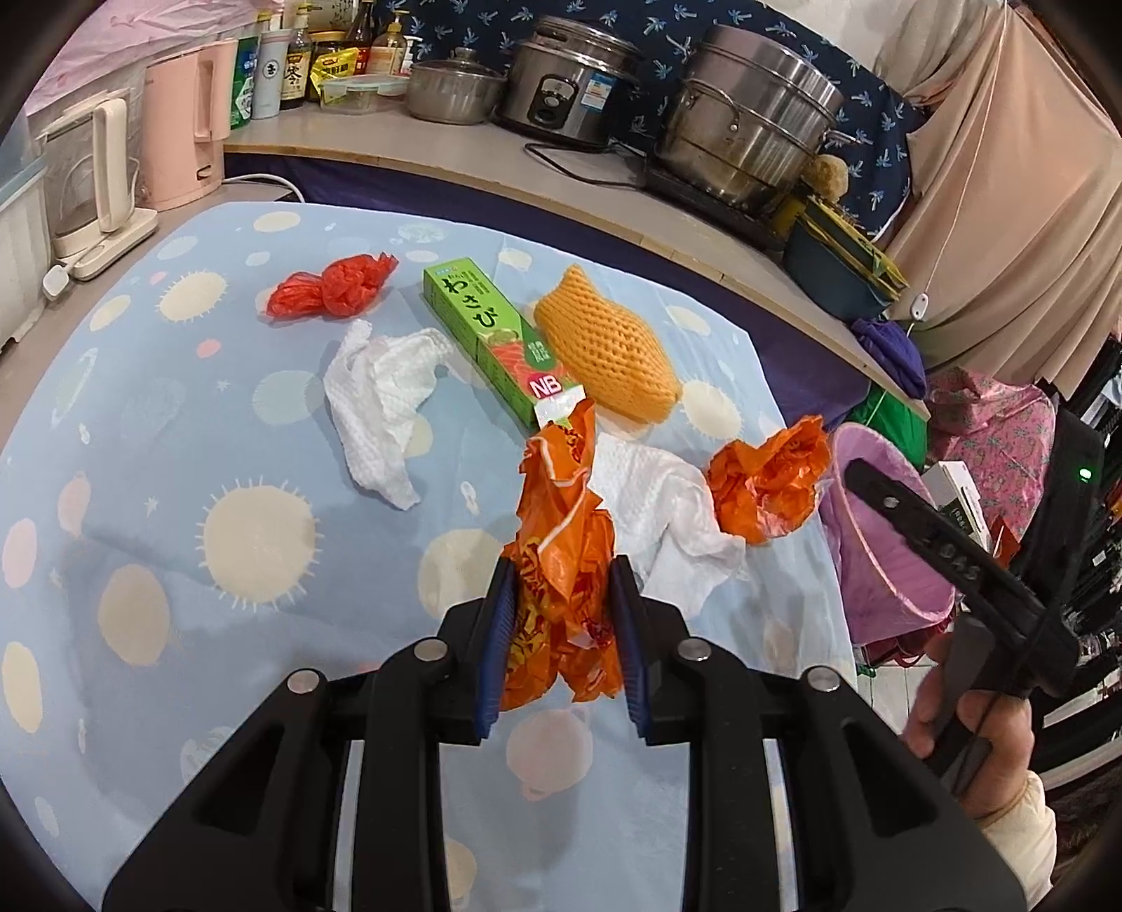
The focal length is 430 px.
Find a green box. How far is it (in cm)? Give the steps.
Location: (489, 327)
Edges: (473, 360), (524, 320)
Size in pixels = √((524 - 473)² + (360 - 320)²) = 65 px
True size ≈ 4.4 cm
Distance from the camera = focal length · true size / size in pixels = 430 · 4.4 / 65 = 29.1 cm
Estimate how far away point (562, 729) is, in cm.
17.3
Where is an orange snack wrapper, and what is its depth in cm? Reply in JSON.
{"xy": [765, 495], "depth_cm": 24.9}
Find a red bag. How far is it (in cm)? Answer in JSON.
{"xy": [348, 283], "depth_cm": 24.2}
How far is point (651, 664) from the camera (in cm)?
7.1
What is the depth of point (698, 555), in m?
0.252
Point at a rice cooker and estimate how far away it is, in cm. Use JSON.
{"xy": [566, 96], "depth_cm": 56.1}
